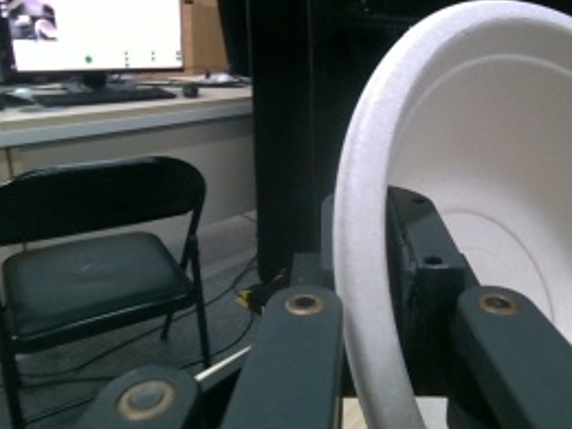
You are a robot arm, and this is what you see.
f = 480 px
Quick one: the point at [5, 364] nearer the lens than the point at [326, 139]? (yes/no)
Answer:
yes
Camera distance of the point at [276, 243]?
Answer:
Maybe 5.7 feet.
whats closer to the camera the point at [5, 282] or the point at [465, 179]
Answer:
I'd say the point at [465, 179].
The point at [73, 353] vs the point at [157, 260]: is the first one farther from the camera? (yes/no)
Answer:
yes
